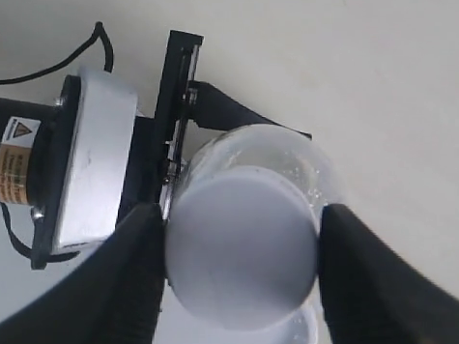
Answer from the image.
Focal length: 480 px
Q: Depth of the white bottle cap at pixel x=241, y=245 from the viewer in mm? No need to be exact.
A: 101
Q: how much left or right till im lined up with the white bottle cap at pixel x=241, y=245
Use mm. No need to be exact. Use signs: + is right.
A: -1
